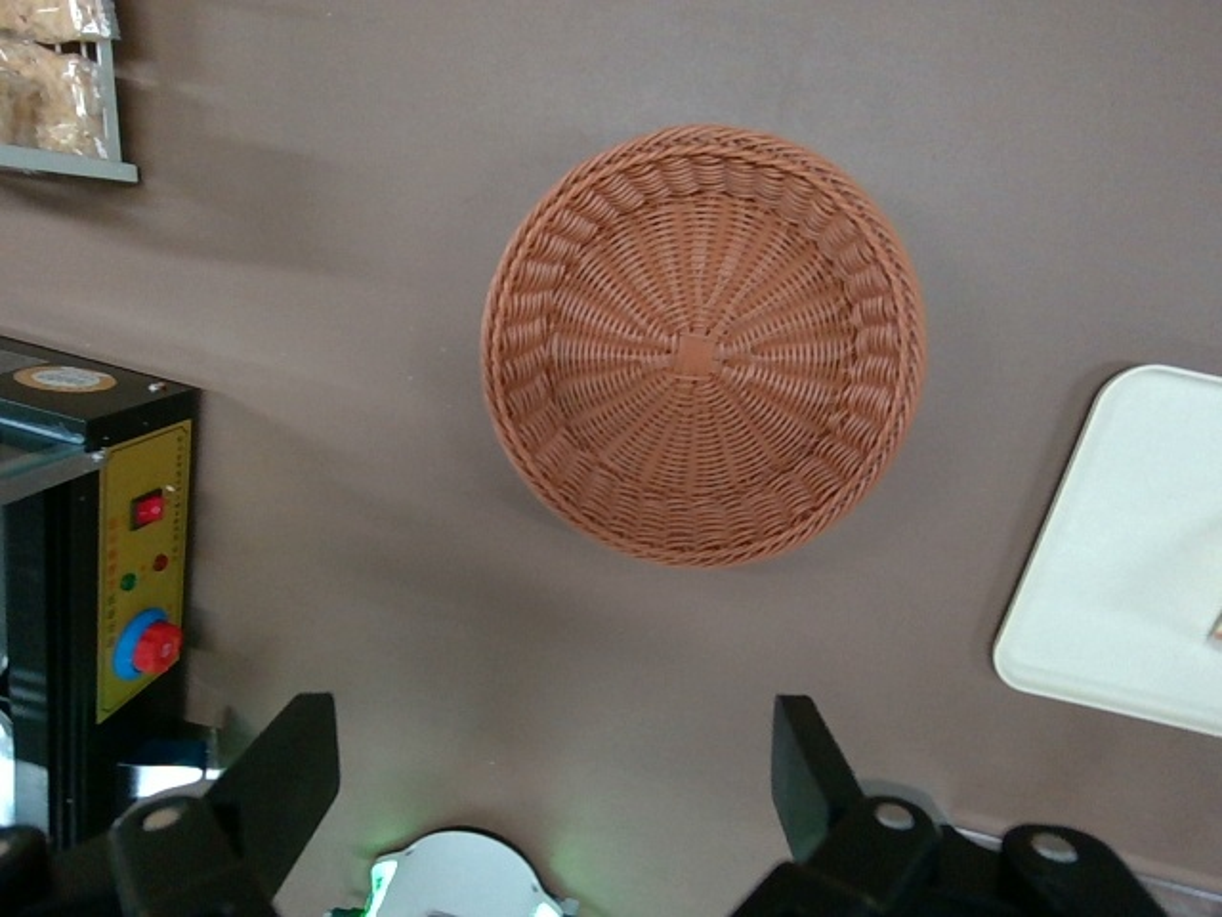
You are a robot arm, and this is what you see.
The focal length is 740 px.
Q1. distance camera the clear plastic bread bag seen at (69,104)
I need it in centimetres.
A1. around 50.5 centimeters

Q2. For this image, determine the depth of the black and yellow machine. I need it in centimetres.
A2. around 49.4 centimeters

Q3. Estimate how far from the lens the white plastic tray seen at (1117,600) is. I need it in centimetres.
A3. around 56.1 centimeters

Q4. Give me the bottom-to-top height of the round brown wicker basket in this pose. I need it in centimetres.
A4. around 6.0 centimeters

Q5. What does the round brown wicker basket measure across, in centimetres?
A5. around 28.7 centimeters

